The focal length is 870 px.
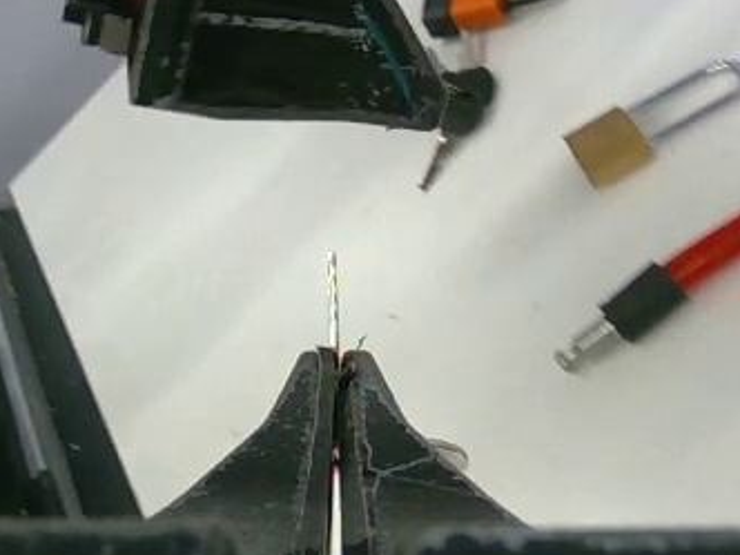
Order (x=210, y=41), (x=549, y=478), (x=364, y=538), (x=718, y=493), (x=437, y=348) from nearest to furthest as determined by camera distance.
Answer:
(x=364, y=538)
(x=210, y=41)
(x=718, y=493)
(x=549, y=478)
(x=437, y=348)

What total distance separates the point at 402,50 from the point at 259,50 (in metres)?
0.037

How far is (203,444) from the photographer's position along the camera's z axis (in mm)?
405

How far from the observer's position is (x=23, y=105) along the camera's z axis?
0.717 meters

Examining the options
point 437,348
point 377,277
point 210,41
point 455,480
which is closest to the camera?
point 455,480

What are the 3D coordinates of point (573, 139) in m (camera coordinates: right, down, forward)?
(0.084, -0.057, 0.360)

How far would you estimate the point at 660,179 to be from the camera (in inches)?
13.29

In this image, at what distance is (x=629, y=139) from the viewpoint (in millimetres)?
342

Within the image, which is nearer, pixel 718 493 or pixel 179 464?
pixel 718 493

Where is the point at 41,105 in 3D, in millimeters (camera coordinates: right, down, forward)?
(-277, -145, 723)

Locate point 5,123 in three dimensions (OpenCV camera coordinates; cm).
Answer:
(-30.5, -12.9, 71.7)

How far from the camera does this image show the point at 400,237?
1.320 feet

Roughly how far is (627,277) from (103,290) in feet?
1.074

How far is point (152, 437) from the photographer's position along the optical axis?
0.427m

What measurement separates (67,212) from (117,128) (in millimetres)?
74

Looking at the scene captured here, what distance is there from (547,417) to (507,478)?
0.026 meters

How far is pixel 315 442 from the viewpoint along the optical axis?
0.331 ft

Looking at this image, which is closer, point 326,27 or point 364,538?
point 364,538

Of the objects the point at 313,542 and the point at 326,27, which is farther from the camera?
the point at 326,27

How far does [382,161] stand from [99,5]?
25.0 cm

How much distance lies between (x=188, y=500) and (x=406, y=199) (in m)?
0.335

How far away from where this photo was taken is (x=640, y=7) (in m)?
0.393

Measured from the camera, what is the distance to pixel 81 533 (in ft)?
0.115
